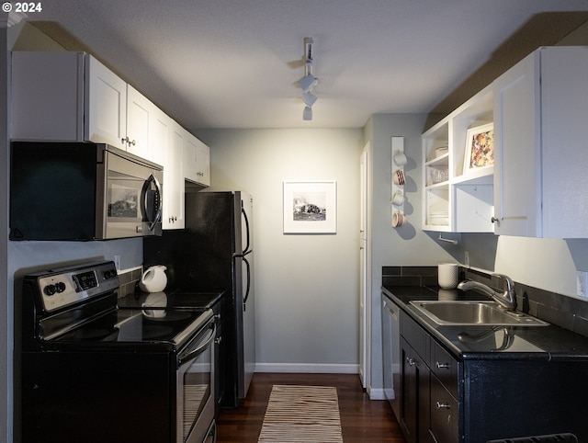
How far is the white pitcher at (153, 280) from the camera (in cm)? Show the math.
Edge pixels: (139, 280), (167, 280)
Real size: about 20.4 cm
Size in pixels = 167 - 139 = 28 px
Focal length: about 420 px
Distance = focal length * real size / size in pixels = 420 * 20.4 / 28 = 306.0 cm
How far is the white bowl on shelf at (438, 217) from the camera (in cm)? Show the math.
Edge pixels: (429, 218), (448, 218)
Real size: about 14.7 cm
Size in pixels = 448 - 429 = 19 px
Distance = focal length * real size / size in pixels = 420 * 14.7 / 19 = 324.9 cm
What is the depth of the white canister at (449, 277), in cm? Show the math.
Edge pixels: (448, 262), (448, 289)
Real size: about 20.8 cm
Size in pixels = 289 - 262 = 27 px
Distance = focal length * real size / size in pixels = 420 * 20.8 / 27 = 323.6 cm
